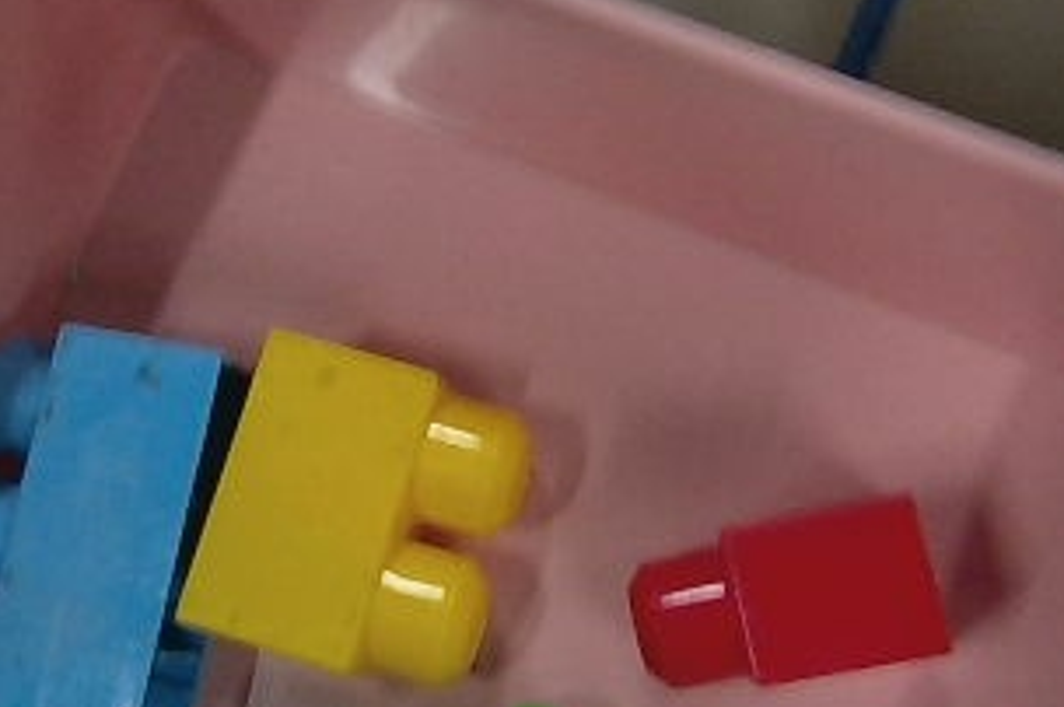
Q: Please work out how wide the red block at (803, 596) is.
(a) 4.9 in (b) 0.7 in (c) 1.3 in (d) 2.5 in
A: (c) 1.3 in
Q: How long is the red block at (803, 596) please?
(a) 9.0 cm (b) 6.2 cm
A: (b) 6.2 cm
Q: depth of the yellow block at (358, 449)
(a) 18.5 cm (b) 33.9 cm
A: (b) 33.9 cm
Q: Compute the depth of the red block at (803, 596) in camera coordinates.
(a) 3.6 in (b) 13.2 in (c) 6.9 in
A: (b) 13.2 in
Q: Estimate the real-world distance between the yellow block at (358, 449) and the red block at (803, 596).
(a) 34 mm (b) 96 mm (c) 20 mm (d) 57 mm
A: (b) 96 mm
